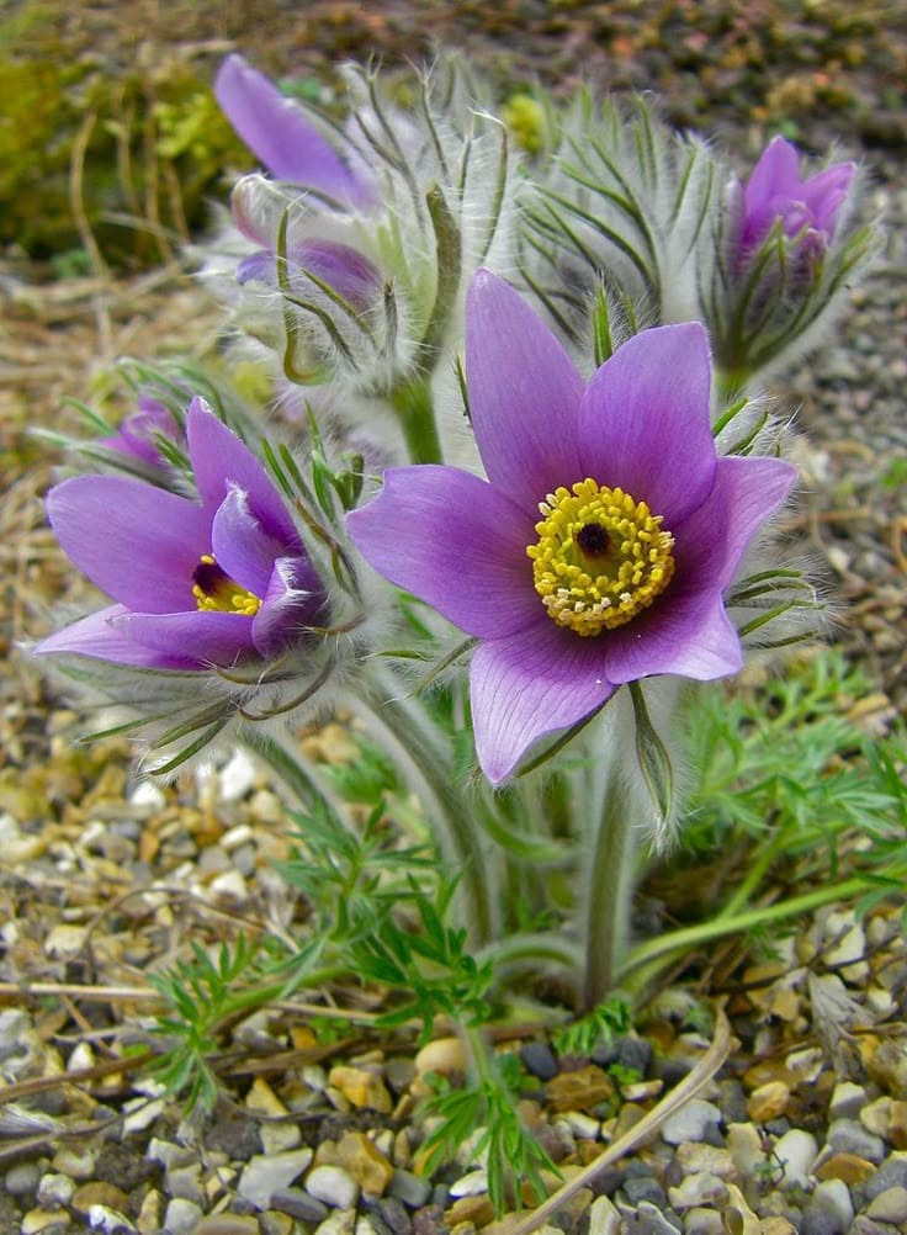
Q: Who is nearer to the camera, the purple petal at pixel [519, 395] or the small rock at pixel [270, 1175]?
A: The purple petal
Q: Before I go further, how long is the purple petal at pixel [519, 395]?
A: 0.032 m
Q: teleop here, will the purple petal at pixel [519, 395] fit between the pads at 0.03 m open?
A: Yes
